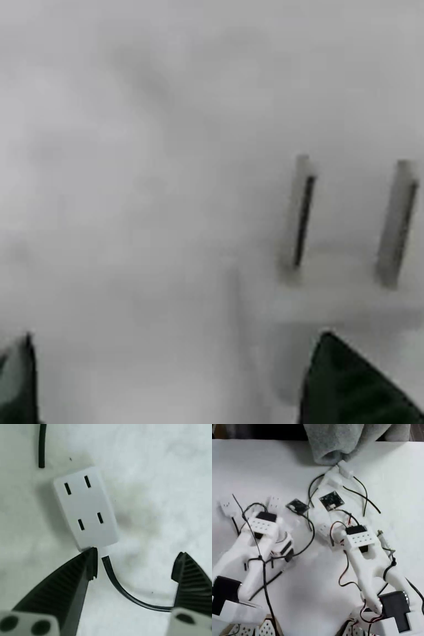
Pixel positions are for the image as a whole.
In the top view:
Tell me the distance from the viewpoint to point <94, 107>. [cm] Number only.
12.0
How far is the white two-prong plug @ <345, 263> from where the picture was taken in cm? Number only.
13.6
distance from camera to point <107, 263> in cm? Number only.
13.1
